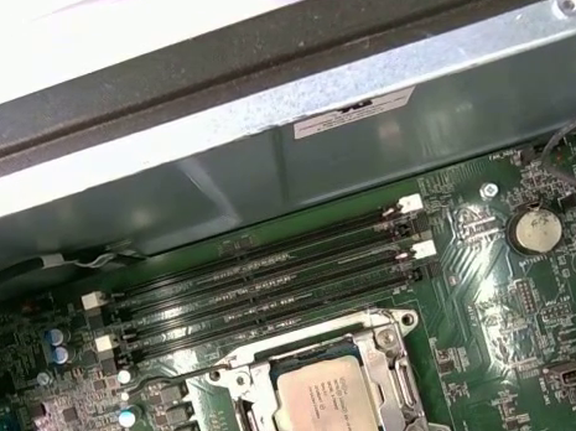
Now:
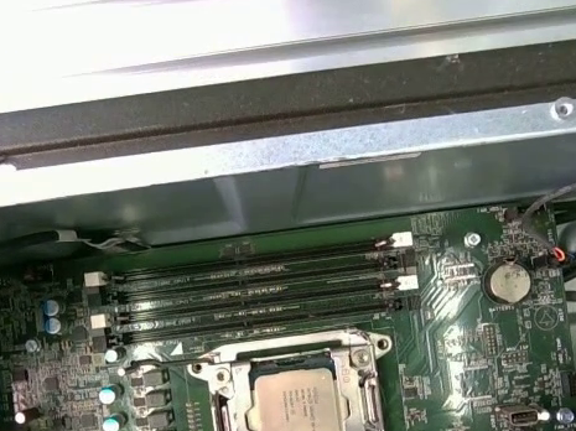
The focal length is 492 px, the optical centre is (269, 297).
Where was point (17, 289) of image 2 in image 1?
[20, 323]
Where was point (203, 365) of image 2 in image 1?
[221, 372]
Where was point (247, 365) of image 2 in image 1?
[266, 365]
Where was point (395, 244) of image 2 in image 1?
[404, 210]
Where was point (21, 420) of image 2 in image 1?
out of view
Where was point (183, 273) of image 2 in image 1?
[185, 278]
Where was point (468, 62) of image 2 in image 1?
out of view
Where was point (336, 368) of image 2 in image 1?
[361, 353]
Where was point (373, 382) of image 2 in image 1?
[404, 362]
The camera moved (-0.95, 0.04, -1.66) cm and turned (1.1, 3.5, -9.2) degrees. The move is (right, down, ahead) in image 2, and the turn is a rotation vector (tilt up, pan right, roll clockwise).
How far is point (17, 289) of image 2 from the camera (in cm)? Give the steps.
In image 1: (20, 323)
Lens distortion: small
Corrected for the turn = (20, 323) rotated by (-1.1, -3.5, 9.2) degrees = (-21, 289)
Shift in x = -21 - 17 = -38 px
Pixels from centre = -21 - 269 = -290 px
Depth = (focal length * move right - pixels from centre * move ahead) / shift = (492 * (-0.95) - (-290) * (-1.66)) / (-38) = (-467.4 - 481.4) / (-38) = -948.8 / (-38) = 25.0 cm
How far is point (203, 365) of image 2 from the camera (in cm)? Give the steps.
In image 1: (221, 372)
Lens distortion: small
Corrected for the turn = (221, 372) rotated by (-1.1, -3.5, 9.2) degrees = (178, 371)
Shift in x = 178 - 203 = -25 px
Pixels from centre = 178 - 269 = -91 px
Depth = (focal length * move right - pixels from centre * move ahead) / shift = (492 * (-0.95) - (-91) * (-1.66)) / (-25) = (-467.4 - 151.06) / (-25) = -618.46 / (-25) = 24.7 cm
